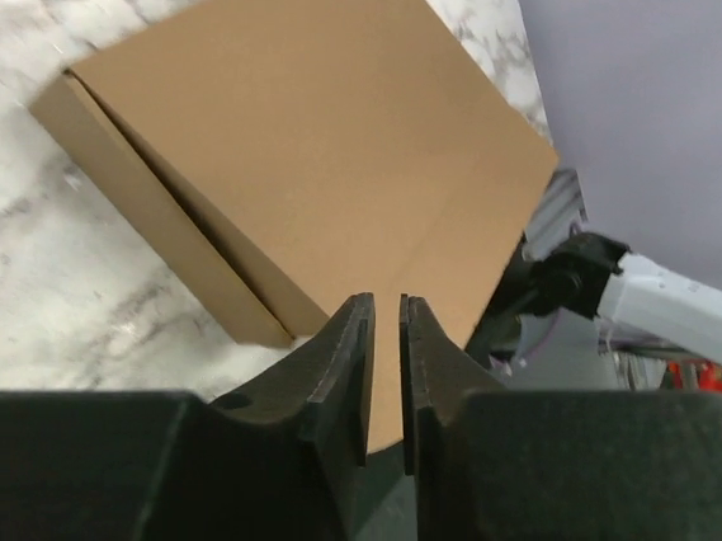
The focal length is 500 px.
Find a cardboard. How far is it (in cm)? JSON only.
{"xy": [300, 137], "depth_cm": 27.8}
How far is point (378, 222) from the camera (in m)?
0.294
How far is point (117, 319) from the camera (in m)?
0.283
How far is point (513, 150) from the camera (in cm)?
39.6
